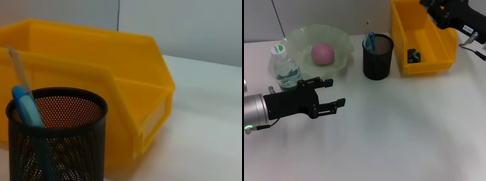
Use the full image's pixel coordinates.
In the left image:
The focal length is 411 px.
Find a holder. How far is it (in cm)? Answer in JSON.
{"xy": [57, 148], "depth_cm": 31.2}
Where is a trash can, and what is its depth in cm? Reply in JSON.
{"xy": [69, 67], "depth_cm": 40.7}
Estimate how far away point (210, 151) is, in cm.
48.7
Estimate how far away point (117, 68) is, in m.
0.532
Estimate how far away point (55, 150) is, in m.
0.313
